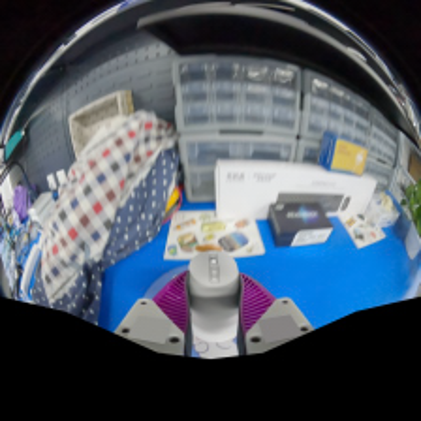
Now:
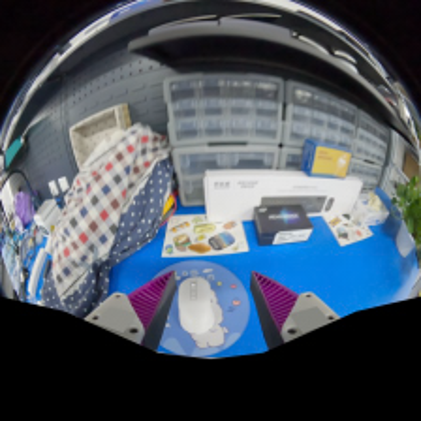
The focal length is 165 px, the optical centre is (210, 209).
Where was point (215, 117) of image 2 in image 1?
[228, 102]
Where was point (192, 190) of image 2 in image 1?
[200, 184]
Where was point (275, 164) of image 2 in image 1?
[292, 157]
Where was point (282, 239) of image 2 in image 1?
[301, 240]
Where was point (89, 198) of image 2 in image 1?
[81, 188]
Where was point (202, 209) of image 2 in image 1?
[210, 205]
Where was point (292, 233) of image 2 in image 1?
[312, 234]
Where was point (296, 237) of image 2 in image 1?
[315, 238]
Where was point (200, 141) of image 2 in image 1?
[210, 128]
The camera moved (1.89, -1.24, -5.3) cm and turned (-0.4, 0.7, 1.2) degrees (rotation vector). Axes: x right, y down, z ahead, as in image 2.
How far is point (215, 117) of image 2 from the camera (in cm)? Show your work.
Same point in image 1: (228, 102)
Lens distortion: too large to triangulate
Depth ≈ 34.6 cm
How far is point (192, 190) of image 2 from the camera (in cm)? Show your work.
Same point in image 1: (200, 184)
Lens distortion: small
With the camera's turn undone = (200, 184) rotated by (0.4, -0.7, -1.2) degrees = (197, 183)
Disparity in y = 183 - 190 = -7 px, too small to triangulate
Depth ≈ 47.1 cm
